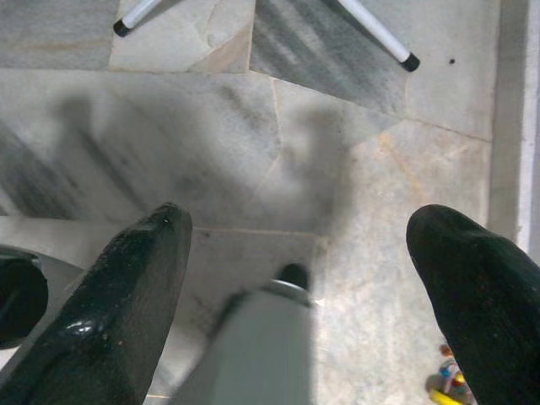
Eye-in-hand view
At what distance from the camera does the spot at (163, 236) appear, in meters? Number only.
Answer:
0.076
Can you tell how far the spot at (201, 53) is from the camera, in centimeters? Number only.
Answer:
70.2
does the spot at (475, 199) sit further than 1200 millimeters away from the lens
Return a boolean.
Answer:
False
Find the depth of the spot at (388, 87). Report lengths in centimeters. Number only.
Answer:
67.7
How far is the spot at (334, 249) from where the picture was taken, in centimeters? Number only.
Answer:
65.1
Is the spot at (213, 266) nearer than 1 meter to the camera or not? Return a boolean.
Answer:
True
